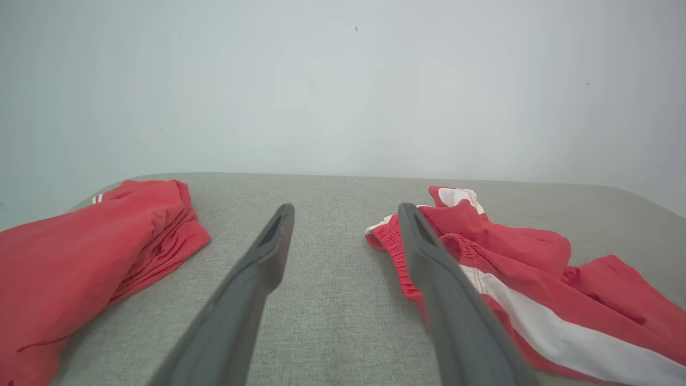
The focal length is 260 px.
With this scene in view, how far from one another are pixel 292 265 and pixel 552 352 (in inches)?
8.35

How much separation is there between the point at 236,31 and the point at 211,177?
28.3cm

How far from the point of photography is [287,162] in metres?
0.600

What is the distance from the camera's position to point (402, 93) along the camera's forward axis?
558 millimetres

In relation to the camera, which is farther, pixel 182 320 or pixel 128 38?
pixel 128 38

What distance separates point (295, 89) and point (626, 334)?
56.1cm

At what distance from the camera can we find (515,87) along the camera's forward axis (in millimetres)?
576

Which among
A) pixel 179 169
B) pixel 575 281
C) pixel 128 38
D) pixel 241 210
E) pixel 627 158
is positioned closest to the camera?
pixel 575 281

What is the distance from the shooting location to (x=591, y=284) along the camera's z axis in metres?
0.210

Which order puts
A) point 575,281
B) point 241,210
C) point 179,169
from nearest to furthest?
point 575,281
point 241,210
point 179,169

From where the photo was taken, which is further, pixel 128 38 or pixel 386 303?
pixel 128 38

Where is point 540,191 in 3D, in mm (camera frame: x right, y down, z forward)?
(357, 11, 460)

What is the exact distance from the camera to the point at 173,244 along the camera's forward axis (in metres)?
0.239

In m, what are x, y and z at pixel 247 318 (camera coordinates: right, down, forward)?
(-0.024, 0.033, 0.065)

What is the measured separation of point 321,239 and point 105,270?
0.180 m

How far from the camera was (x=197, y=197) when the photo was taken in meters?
0.353

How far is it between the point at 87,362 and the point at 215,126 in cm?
46.8

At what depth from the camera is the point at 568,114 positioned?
0.615 metres

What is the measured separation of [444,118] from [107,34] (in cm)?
69.7

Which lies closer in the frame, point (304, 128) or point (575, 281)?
point (575, 281)

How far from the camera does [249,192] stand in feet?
1.211

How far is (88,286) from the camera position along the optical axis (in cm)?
16.8

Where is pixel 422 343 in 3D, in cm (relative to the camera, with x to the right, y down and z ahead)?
(6.0, 11.9, 19.3)
